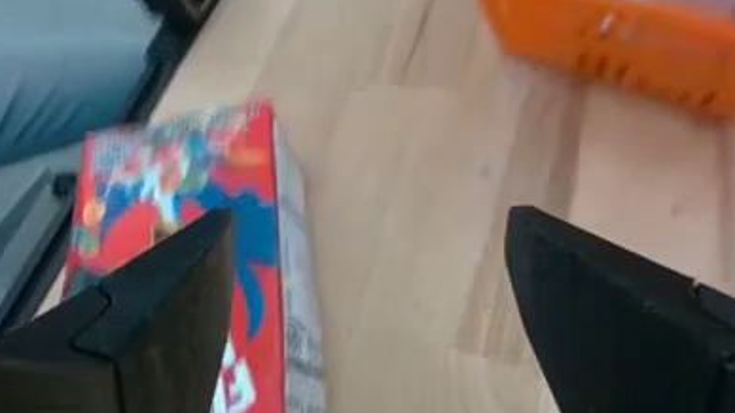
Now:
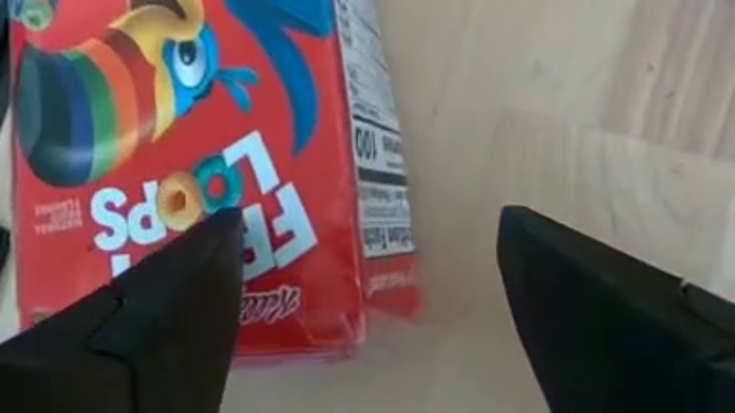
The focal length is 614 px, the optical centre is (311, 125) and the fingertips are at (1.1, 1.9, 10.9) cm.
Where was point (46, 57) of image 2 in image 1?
[90, 276]
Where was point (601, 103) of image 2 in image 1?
[457, 330]
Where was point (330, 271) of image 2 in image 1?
out of view
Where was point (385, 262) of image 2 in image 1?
out of view
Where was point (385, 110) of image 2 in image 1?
[311, 323]
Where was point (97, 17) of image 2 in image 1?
[129, 251]
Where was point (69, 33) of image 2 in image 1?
[109, 260]
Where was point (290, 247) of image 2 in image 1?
[239, 405]
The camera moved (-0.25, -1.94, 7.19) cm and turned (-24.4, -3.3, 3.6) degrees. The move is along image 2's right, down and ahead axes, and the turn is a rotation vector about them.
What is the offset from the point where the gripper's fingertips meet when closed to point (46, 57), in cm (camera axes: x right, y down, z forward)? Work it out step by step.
In image 1: (90, 276)
Lens distortion: small
Without the rotation = (90, 276) rotated by (24.4, 3.3, -3.6) degrees = (134, 22)
Disparity in x = 134 - 46 = 88 px
Pixels from centre = 134 - 311 = -177 px
Depth = (focal length * move right - pixels from centre * move ahead) / disparity = (614 * (-0.25) - (-177) * 7.19) / 88 = (-153.5 - (-1272.63)) / 88 = 1119.13 / 88 = 12.7 cm
Right of the camera = (x - centre x) * depth / focal length = (46 - 311) * 12.7 / 614 = -5.5 cm
Down from the camera = (y - centre y) * depth / focal length = (57 - 125) * 12.7 / 614 = -1.4 cm
From the fingertips = (right, down, depth) - fingertips = (-5.5, -1.4, 12.7) - (1.1, 1.9, 10.9) = (-6.6, -3.3, 1.8) cm
If I closed now, would that point be between the fingertips? no
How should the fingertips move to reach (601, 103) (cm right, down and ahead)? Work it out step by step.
In image 1: (457, 330)
Lens distortion: small
Without the rotation = (457, 330) rotated by (24.4, 3.3, -3.6) degrees = (492, 52)
Disparity in x = 492 - 601 = -109 px
Pixels from centre = 492 - 311 = 181 px
Depth = (focal length * move right - pixels from centre * move ahead) / disparity = (614 * (-0.25) - 181 * 7.19) / (-109) = (-153.5 - 1301.39) / (-109) = -1454.89 / (-109) = 13.3 cm
Right of the camera = (x - centre x) * depth / focal length = (601 - 311) * 13.3 / 614 = 6.3 cm
Down from the camera = (y - centre y) * depth / focal length = (103 - 125) * 13.3 / 614 = -0.5 cm
From the fingertips = (right, down, depth) - fingertips = (6.3, -0.5, 13.3) - (1.1, 1.9, 10.9) = (5.2, -2.4, 2.4) cm
If I closed now, would that point be between the fingertips? no
